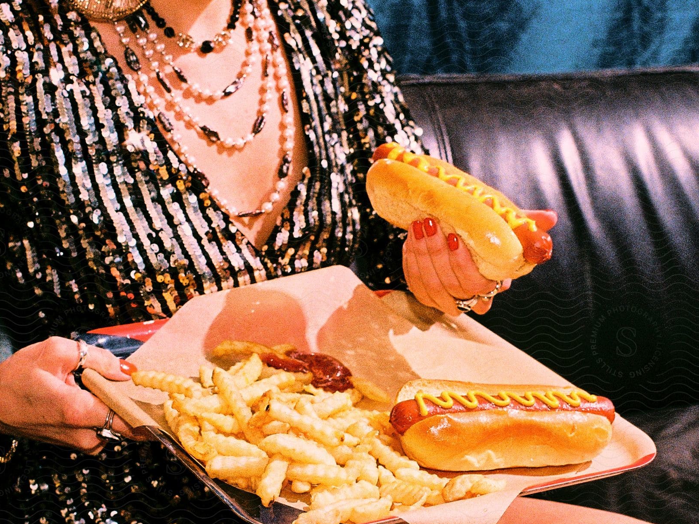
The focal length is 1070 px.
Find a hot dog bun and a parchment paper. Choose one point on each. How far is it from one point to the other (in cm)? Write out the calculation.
Hot dog bun: pixel (502, 431), depth ≈ 66.8 cm
Parchment paper: pixel (368, 356), depth ≈ 75.6 cm
Difference across the image ≈ 9.0 cm
Depth difference = 75.6 − 66.8 = 8.8 cm
Distance = √(difference across the image² + depth difference²) = √(9.0² + 8.8²) = 12.6 cm
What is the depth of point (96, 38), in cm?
79.4
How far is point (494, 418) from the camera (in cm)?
67.0
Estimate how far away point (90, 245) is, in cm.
78.0
